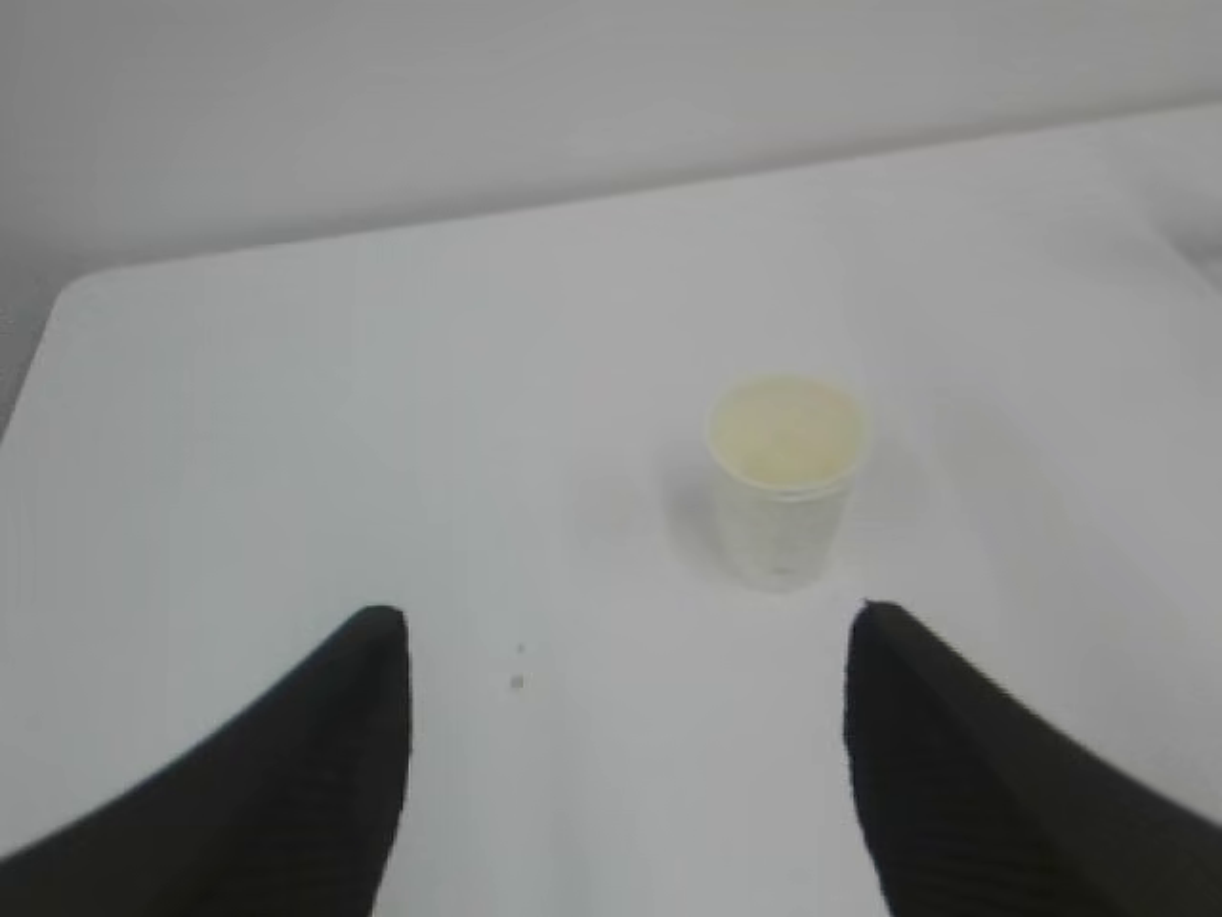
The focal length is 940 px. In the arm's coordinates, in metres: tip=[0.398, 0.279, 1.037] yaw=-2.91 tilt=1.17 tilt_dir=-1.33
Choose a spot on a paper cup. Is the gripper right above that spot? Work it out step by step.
Paper cup: at (787, 434)
Spot straight below the gripper: below the image
Offset right in the image ≈ 0.076 m
Offset up in the image ≈ 0.262 m
Image right, in the arm's axes = (cos(yaw), sin(yaw)) = (cos(-2.91), sin(-2.91)) = (-0.973, -0.230)
Image up, in the arm's axes = (-sin(yaw), cos(yaw)) = (0.230, -0.973)
Move = offset right × image right + offset up × image up = 0.076 × (-0.973, -0.230) + 0.262 × (0.230, -0.973) = (-0.014, -0.272) m
Target = tip + move = (0.398, 0.279) + (-0.014, -0.272) = (0.384, 0.007) m
Length of the move = √((-0.014)² + (-0.272)²) = 0.272 m
Lined up (within 0.02 m)? 0.272 ≥ 0.02, so no
